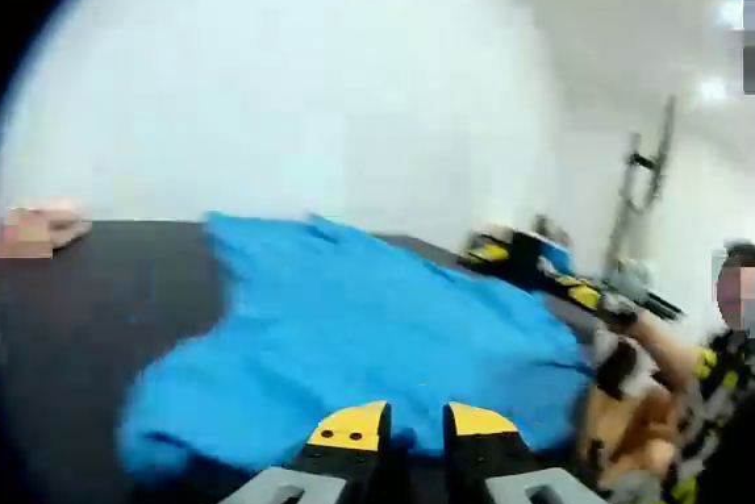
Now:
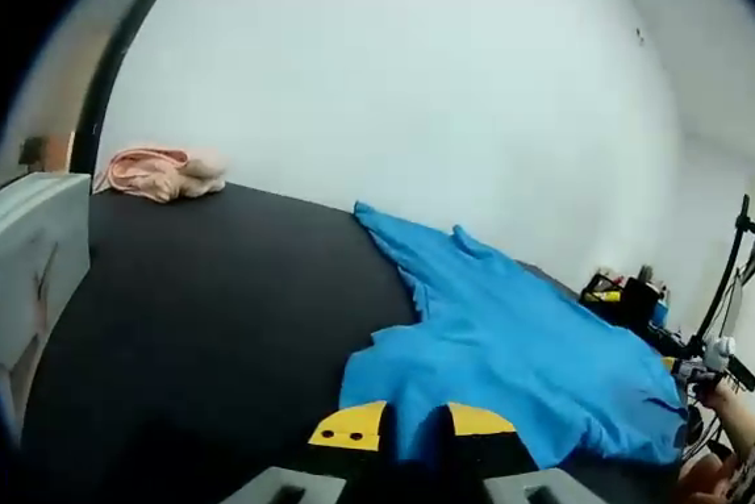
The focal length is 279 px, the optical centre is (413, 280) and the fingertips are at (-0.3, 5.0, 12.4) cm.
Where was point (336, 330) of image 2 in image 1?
[152, 347]
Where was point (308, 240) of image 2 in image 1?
[148, 263]
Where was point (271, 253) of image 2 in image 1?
[115, 286]
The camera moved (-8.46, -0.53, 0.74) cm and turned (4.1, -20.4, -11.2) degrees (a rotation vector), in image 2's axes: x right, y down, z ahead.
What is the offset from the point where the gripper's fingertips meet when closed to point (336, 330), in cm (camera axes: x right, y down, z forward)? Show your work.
In image 1: (152, 347)
Lens distortion: too large to triangulate
Depth ≈ 17.5 cm
Right of the camera ≈ -5.1 cm
Down from the camera ≈ 3.3 cm
Offset = (right, down, depth) − fingertips = (-5.1, 3.3, 17.5) − (-0.3, 5.0, 12.4) = (-4.8, -1.7, 5.1) cm
Between the fingers? no
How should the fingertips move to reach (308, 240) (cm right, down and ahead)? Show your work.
In image 1: (148, 263)
Lens distortion: too large to triangulate
Depth ≈ 31.6 cm
Right of the camera ≈ -12.7 cm
Down from the camera ≈ -4.9 cm
Offset = (right, down, depth) − fingertips = (-12.7, -4.9, 31.6) − (-0.3, 5.0, 12.4) = (-12.4, -9.9, 19.2) cm
Between the fingers? no
